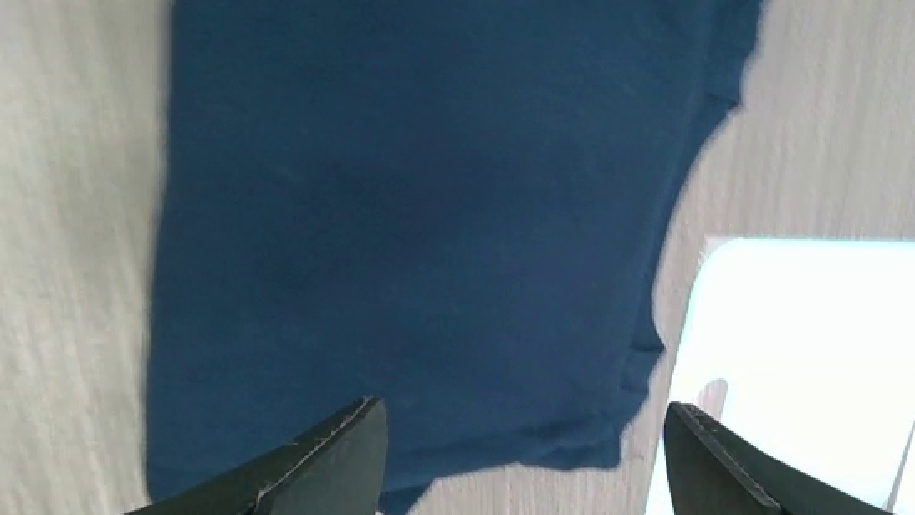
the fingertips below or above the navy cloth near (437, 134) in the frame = Below.
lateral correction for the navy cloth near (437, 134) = Left.
